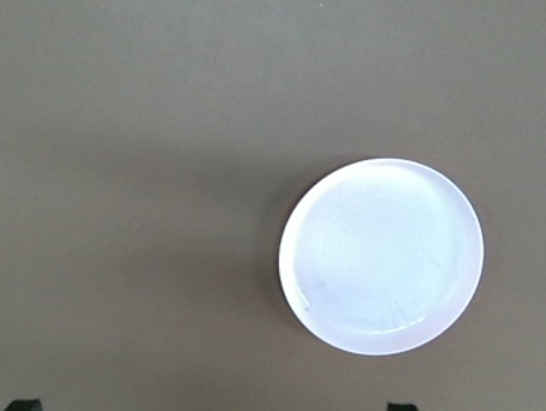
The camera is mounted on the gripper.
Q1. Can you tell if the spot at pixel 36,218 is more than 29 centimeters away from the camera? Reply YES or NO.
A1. YES

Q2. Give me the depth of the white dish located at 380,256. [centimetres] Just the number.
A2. 53.9

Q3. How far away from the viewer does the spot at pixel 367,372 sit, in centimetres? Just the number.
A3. 57.1

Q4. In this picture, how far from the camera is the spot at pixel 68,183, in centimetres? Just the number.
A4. 51.9

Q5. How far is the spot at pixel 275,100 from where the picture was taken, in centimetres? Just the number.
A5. 51.1

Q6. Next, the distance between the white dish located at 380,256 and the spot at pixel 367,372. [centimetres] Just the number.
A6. 12.1

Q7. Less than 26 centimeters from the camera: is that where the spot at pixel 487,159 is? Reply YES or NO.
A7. NO

